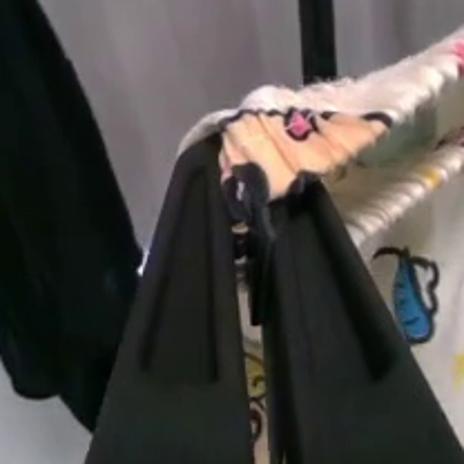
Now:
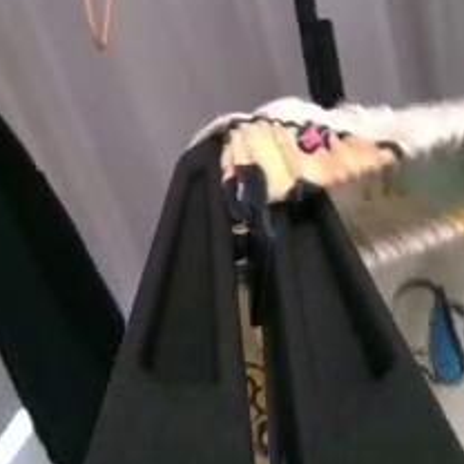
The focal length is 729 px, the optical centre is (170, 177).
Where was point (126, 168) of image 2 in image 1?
[99, 96]
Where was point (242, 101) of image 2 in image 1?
[221, 38]
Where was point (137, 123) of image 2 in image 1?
[114, 51]
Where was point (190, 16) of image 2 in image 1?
out of view
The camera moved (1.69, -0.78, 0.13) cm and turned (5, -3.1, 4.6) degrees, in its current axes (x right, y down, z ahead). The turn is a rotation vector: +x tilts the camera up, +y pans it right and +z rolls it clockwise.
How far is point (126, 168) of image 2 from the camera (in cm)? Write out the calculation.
In image 1: (99, 96)
Lens distortion: small
With the camera's turn undone = (99, 96) rotated by (-5, 3.1, -4.6) degrees = (135, 164)
Parallax in x = 135 − 126 = 9 px, too small to triangulate
Depth ≈ 129.4 cm
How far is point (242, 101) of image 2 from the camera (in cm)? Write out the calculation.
In image 1: (221, 38)
Lens distortion: small
With the camera's turn undone = (221, 38) rotated by (-5, 3.1, -4.6) degrees = (251, 97)
Parallax in x = 251 − 242 = 9 px, too small to triangulate
Depth ≈ 134.2 cm
